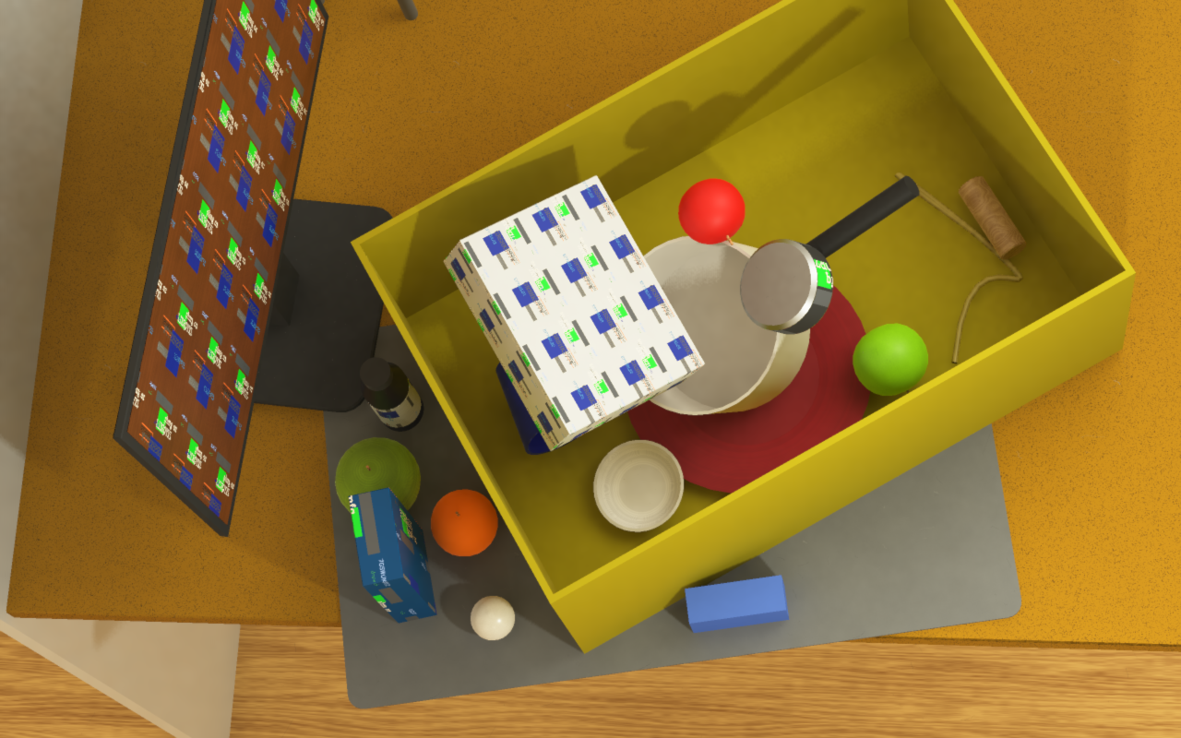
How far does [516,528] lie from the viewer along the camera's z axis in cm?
238.1

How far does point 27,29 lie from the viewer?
2694mm

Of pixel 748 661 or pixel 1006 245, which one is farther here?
pixel 748 661

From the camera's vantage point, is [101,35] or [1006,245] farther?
[101,35]

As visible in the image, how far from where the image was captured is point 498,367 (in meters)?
2.598

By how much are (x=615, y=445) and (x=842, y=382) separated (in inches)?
9.10

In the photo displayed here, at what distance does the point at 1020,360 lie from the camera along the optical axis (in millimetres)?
2435

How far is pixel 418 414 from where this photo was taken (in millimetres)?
2645

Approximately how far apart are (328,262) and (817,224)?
0.499m

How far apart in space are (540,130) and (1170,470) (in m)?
0.723

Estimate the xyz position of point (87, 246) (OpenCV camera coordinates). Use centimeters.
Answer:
(-52.4, -12.7, 276.9)

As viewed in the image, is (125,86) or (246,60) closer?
(246,60)

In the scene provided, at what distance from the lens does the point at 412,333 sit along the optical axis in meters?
2.616

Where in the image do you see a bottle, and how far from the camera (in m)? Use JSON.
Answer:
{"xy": [390, 394], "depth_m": 2.564}

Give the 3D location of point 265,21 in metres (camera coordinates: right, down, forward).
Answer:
(-0.304, -0.324, 2.482)

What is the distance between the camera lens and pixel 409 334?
8.042 feet

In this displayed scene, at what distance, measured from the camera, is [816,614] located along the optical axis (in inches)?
100.16

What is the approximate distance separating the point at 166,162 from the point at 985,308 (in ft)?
2.837
